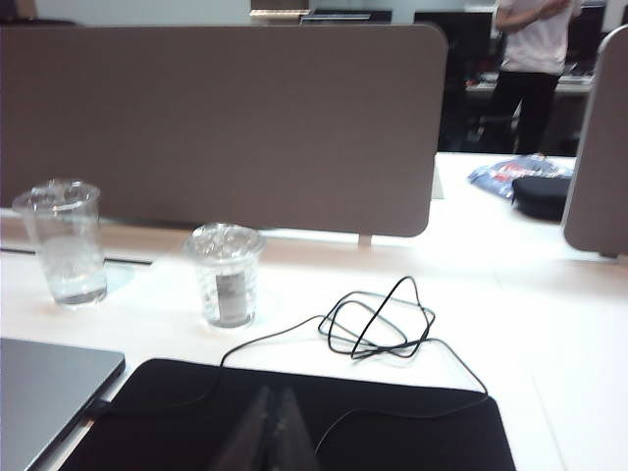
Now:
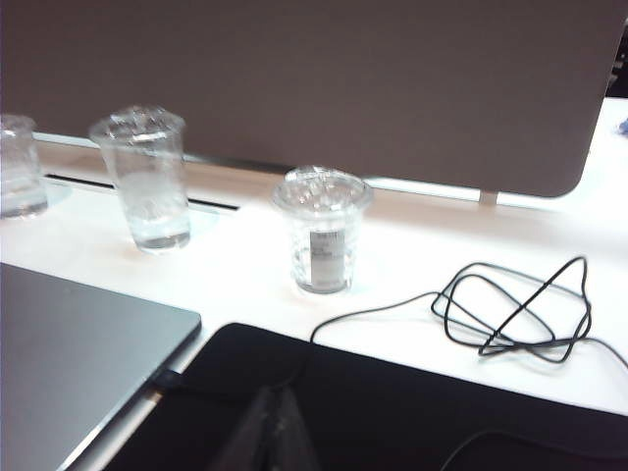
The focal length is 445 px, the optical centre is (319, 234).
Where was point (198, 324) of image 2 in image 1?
[122, 361]
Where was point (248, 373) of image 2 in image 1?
[168, 395]
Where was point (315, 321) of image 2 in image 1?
[224, 349]
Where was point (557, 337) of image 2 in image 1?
[409, 340]
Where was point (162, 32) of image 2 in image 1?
[73, 111]
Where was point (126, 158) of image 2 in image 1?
[45, 225]
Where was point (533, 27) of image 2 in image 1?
[379, 111]
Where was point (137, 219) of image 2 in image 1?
[57, 278]
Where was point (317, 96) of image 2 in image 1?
[218, 163]
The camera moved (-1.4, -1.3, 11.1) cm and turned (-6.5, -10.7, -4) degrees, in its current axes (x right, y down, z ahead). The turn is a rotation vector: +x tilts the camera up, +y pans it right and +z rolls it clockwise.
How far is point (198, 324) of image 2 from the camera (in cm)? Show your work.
Same point in image 1: (122, 361)
Lens distortion: small
Corrected for the turn = (122, 361) rotated by (6.5, 10.7, 4) degrees = (212, 292)
Disparity in y = 292 - 324 = -32 px
Pixels from centre = 292 - 234 = 58 px
Depth = (focal length * move down - pixels from centre * move ahead) / disparity = (445 * (-1.3) - 58 * 11.1) / (-32) = (-578.5 - 643.8) / (-32) = -1222.3 / (-32) = 38.2 cm
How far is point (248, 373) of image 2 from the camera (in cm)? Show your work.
Same point in image 1: (168, 395)
Lens distortion: small
Corrected for the turn = (168, 395) rotated by (6.5, 10.7, 4) degrees = (251, 327)
Disparity in y = 327 - 373 = -46 px
Pixels from centre = 327 - 234 = 93 px
Depth = (focal length * move down - pixels from centre * move ahead) / disparity = (445 * (-1.3) - 93 * 11.1) / (-46) = (-578.5 - 1032.3) / (-46) = -1610.8 / (-46) = 35.0 cm
